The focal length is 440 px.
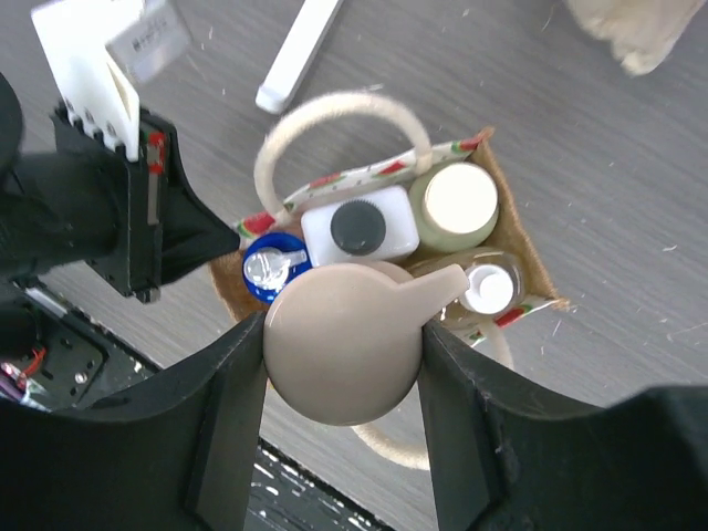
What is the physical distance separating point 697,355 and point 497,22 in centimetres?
39.1

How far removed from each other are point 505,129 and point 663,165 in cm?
16.0

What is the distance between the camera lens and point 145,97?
474mm

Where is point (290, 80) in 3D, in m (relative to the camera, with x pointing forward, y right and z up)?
(0.441, -0.059, 0.194)

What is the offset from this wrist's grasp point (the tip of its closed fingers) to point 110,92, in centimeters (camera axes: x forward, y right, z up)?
(3.9, -10.2, 9.6)

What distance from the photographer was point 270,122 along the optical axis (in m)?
0.46

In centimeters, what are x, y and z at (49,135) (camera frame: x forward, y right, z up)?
(48.3, -33.6, 15.2)

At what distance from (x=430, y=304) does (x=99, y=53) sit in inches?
6.69

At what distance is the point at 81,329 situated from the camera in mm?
476

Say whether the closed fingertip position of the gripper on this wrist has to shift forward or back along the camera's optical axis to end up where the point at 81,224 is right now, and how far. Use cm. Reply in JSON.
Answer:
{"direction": "forward", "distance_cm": 5.7}

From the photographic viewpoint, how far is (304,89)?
460 mm

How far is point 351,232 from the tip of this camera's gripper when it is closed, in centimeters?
13.1

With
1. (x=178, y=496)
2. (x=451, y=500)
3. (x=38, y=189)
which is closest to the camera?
(x=178, y=496)

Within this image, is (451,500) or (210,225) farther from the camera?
(210,225)

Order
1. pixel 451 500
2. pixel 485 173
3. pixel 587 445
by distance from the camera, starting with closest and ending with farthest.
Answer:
pixel 587 445 → pixel 451 500 → pixel 485 173

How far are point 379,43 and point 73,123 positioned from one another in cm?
33.5

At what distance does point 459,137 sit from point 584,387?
0.28 m

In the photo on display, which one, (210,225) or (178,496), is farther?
(210,225)

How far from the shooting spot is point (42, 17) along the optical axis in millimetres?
182

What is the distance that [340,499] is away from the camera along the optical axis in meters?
0.45

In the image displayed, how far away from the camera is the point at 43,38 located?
19.0cm

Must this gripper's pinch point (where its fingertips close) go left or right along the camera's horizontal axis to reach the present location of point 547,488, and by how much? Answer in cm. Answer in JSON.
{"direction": "right", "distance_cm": 2.8}

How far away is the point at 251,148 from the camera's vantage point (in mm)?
464

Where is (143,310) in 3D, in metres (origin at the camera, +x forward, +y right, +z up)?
(0.472, -0.224, -0.043)

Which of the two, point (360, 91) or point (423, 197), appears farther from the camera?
point (360, 91)

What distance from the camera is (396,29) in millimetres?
452
